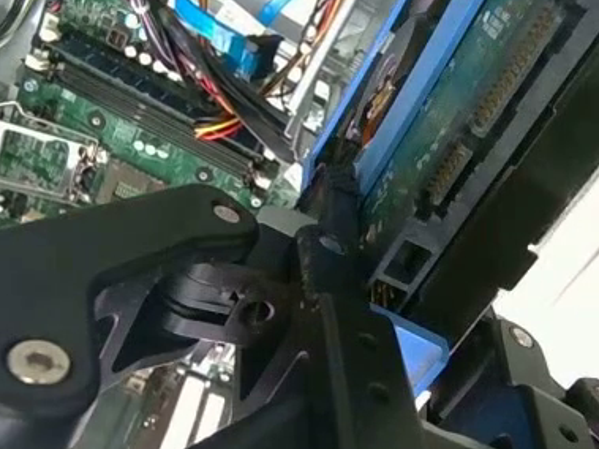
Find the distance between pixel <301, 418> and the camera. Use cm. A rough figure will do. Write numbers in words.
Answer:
Eight centimetres
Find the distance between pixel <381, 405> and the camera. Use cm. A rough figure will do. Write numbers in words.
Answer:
Eight centimetres
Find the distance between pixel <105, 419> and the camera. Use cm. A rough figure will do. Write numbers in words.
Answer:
Forty-five centimetres
